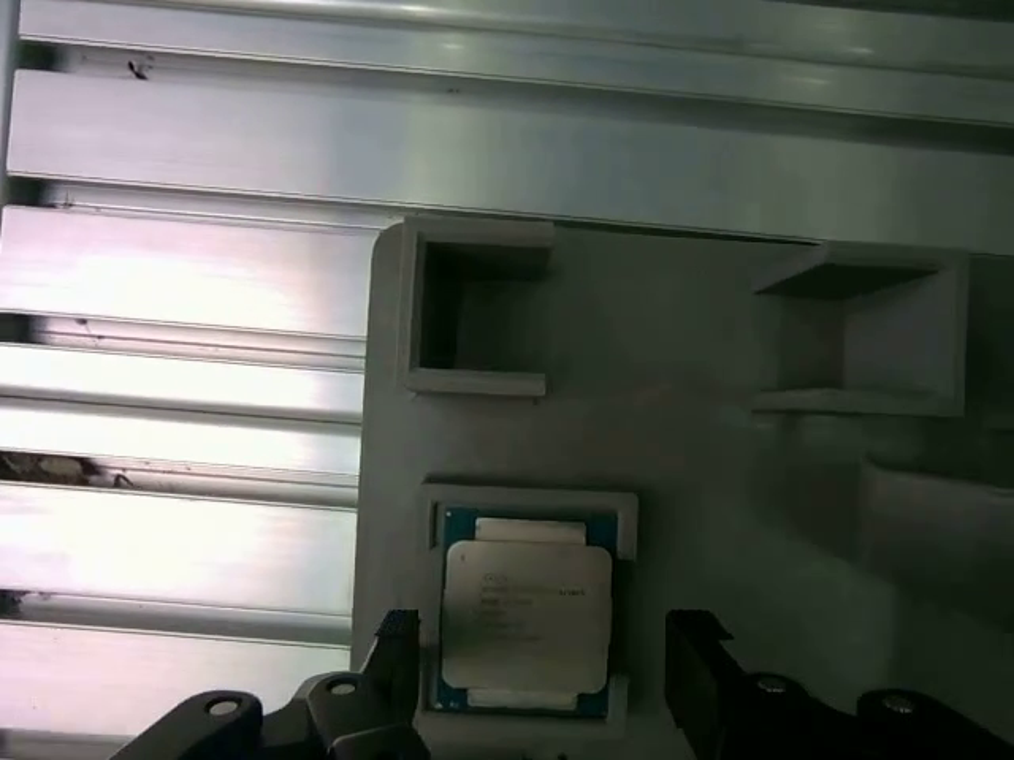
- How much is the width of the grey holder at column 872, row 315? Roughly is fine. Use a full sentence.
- Measured across, the grey holder at column 872, row 315 comes to 5 cm.
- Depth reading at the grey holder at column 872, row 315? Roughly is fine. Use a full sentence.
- By my estimate, the grey holder at column 872, row 315 is 16 cm from the camera.
